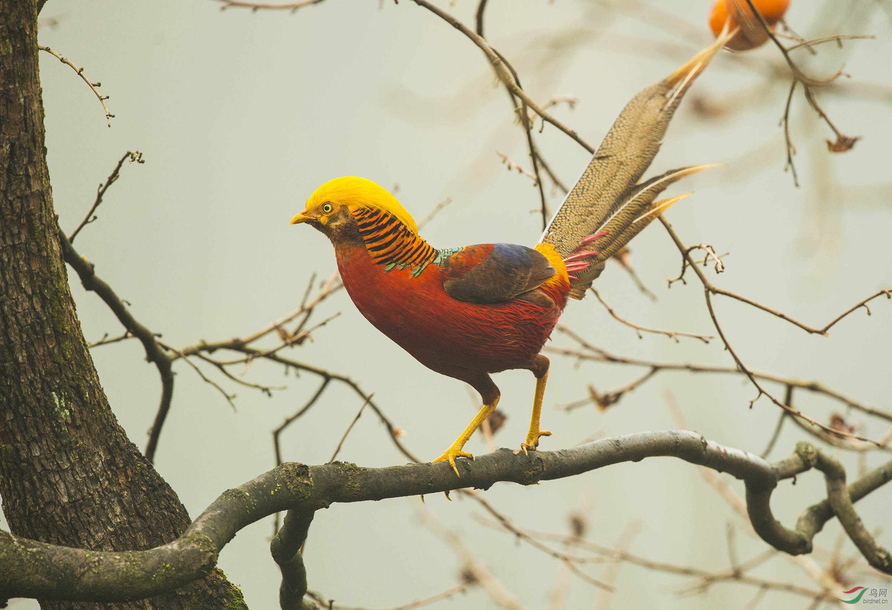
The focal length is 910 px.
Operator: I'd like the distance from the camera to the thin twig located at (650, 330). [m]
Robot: 1.084 m
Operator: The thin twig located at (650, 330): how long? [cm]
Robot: 15.0 cm
